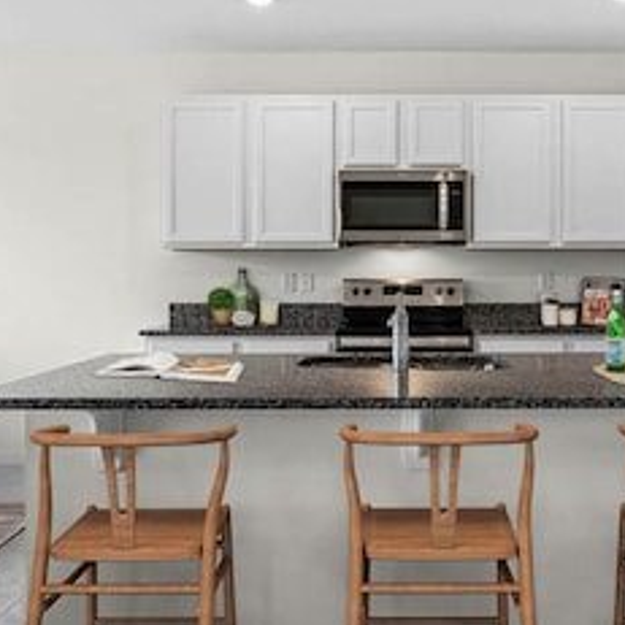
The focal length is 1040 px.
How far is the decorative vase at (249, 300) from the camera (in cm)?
606.2
